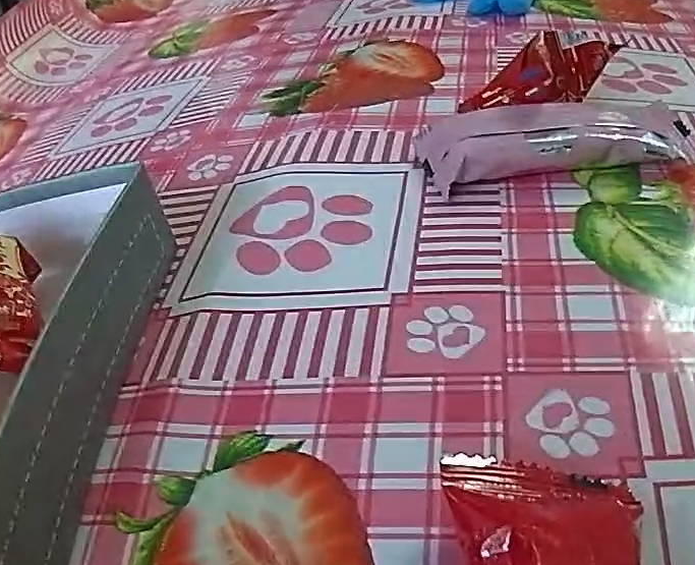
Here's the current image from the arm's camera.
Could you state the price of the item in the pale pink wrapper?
The price of that item cannot be determined from the photo.
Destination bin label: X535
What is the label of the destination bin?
Bin label X535
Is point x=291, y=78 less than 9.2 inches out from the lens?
No
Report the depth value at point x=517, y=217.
Its depth is about 7.2 inches.
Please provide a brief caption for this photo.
Several wrapped items and a grey container rest on a patterned pink table covering.
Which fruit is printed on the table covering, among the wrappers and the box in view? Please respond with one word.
Strawberry
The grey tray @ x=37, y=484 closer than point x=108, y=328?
Yes
